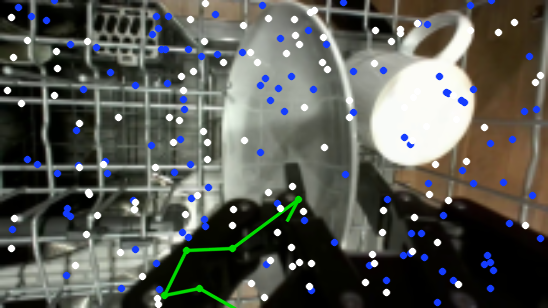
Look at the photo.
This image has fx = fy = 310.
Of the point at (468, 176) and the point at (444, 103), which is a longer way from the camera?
the point at (468, 176)
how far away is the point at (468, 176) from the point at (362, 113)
0.980 m
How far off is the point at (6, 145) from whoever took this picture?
0.528 m
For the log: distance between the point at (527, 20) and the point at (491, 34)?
0.129 m
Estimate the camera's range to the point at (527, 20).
0.995 m
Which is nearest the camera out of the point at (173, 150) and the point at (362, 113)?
the point at (362, 113)
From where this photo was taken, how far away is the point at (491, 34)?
0.987 m
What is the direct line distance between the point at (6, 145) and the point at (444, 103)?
0.649 m
